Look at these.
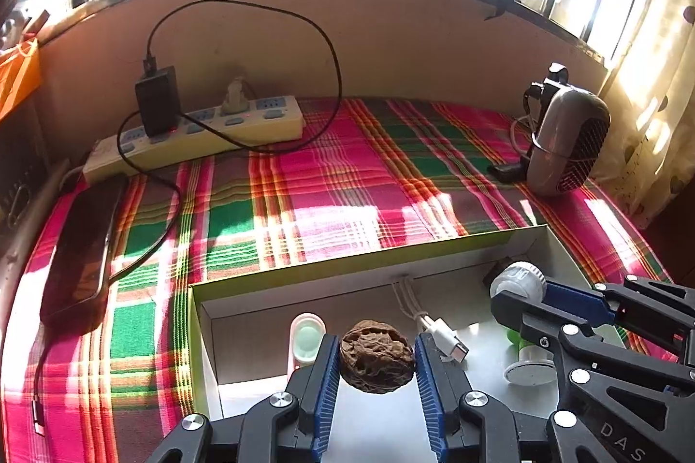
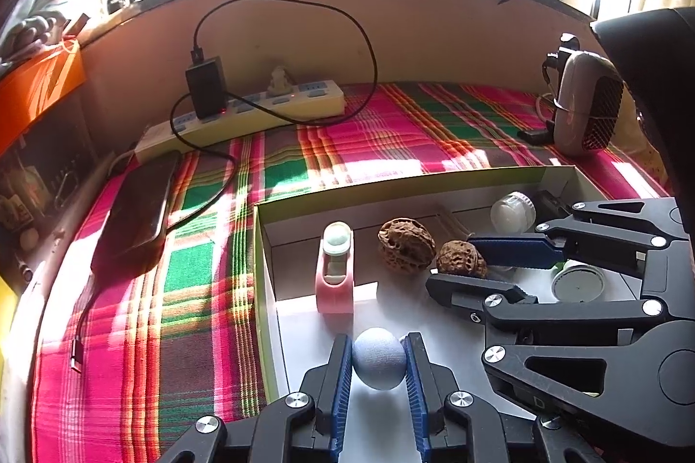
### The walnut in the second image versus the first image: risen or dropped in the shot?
Risen

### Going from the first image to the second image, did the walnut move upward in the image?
Yes

